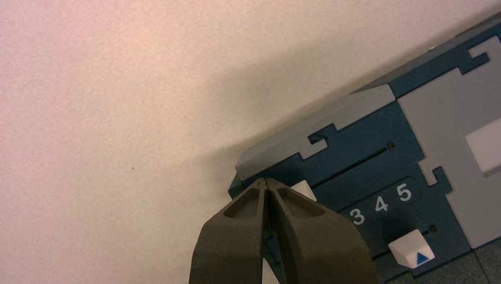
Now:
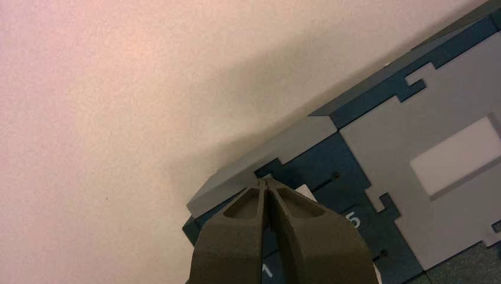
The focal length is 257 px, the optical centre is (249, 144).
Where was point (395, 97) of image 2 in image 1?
[457, 69]
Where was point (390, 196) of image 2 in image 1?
[443, 169]
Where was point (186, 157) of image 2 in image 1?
[217, 131]
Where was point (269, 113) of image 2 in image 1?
[305, 92]
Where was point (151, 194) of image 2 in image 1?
[178, 167]
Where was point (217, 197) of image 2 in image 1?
[268, 160]
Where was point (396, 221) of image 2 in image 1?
[448, 196]
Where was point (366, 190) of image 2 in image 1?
[419, 163]
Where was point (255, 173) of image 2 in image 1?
[309, 138]
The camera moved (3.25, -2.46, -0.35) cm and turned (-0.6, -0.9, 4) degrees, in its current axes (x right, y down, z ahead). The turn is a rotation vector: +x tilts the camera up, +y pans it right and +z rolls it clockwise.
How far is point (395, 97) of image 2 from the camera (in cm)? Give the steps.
In image 1: (457, 69)
Lens distortion: small
Corrected for the turn = (457, 69) rotated by (0.6, 0.9, -4) degrees = (459, 50)
Shift in x = 459 - 395 = 64 px
Pixels from centre = 459 - 249 = 210 px
Depth = (focal length * move right - pixels from centre * move ahead) / shift = (257 * 3.25 - 210 * (-0.35)) / 64 = (835.25 - (-73.5)) / 64 = 908.75 / 64 = 14.2 cm
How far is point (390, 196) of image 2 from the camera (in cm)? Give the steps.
In image 1: (443, 169)
Lens distortion: small
Corrected for the turn = (443, 169) rotated by (0.6, 0.9, -4) degrees = (450, 153)
Shift in x = 450 - 390 = 60 px
Pixels from centre = 450 - 249 = 201 px
Depth = (focal length * move right - pixels from centre * move ahead) / shift = (257 * 3.25 - 201 * (-0.35)) / 60 = (835.25 - (-70.35)) / 60 = 905.6 / 60 = 15.1 cm
